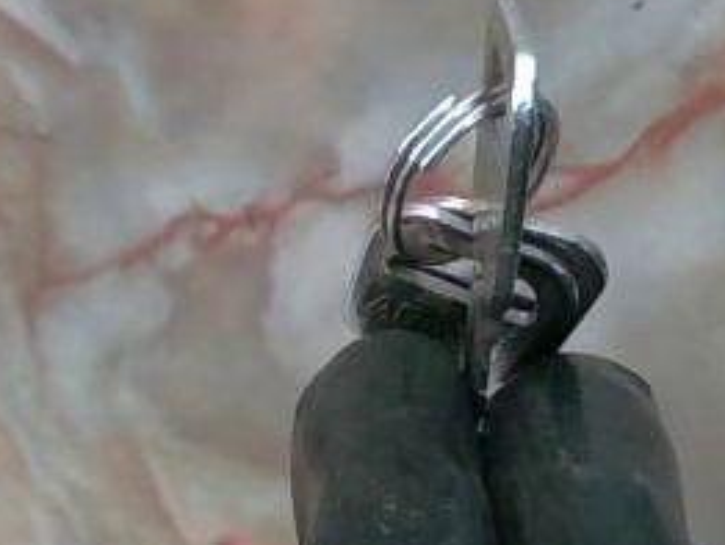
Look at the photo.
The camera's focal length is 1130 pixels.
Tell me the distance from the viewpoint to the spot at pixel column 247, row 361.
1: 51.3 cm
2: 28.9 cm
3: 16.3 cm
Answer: 2
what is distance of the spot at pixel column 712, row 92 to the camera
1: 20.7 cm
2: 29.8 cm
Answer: 1
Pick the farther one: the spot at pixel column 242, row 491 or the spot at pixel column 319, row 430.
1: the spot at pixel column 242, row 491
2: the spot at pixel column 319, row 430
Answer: 1
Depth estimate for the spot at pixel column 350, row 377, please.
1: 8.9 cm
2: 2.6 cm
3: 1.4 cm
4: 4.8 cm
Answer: 1
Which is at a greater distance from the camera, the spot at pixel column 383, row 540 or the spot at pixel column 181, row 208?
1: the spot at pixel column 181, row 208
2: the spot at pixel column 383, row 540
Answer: 1
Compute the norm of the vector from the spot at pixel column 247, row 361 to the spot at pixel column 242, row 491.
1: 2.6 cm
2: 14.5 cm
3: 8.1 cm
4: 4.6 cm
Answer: 4
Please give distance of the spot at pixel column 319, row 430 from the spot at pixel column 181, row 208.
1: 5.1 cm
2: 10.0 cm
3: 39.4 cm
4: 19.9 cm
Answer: 4
